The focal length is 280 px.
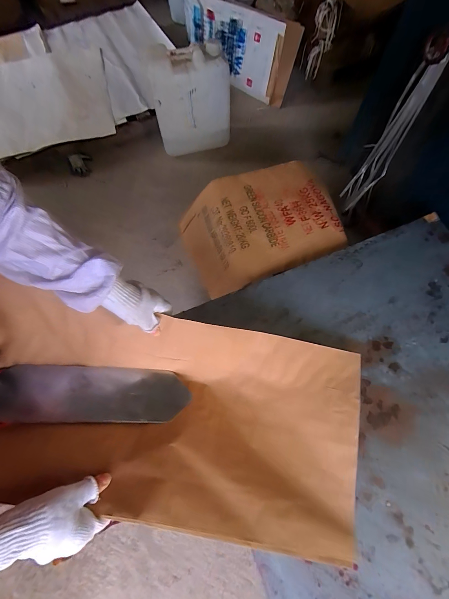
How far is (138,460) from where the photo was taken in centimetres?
43.4

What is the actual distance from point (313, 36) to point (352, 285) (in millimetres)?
1449

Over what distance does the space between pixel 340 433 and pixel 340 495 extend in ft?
0.345

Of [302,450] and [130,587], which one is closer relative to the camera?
[302,450]

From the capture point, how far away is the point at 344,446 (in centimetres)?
55.2

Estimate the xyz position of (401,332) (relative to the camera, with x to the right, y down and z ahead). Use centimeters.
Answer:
(42.0, 7.9, 67.1)

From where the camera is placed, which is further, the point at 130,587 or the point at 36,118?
the point at 36,118

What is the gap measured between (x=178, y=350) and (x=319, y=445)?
33.3cm

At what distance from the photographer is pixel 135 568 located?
87.7 centimetres

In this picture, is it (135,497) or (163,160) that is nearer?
(135,497)

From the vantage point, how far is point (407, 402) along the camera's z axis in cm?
61.7

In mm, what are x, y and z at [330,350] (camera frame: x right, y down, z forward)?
(227, 109, 604)

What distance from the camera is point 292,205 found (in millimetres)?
850

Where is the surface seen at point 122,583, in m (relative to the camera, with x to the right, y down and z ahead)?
(-0.312, 0.871, 0.867)

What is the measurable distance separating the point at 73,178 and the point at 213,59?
93.5 cm

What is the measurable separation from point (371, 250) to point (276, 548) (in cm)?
67.2

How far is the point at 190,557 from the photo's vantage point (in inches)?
34.70

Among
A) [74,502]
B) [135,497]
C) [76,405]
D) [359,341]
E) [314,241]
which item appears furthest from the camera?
[314,241]

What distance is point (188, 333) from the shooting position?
0.531 meters

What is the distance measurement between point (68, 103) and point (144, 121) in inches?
18.42

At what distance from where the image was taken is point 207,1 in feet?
5.450

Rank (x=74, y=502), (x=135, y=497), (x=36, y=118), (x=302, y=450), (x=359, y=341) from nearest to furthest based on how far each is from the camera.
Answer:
(x=74, y=502) → (x=135, y=497) → (x=302, y=450) → (x=359, y=341) → (x=36, y=118)

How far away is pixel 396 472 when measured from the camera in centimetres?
56.8
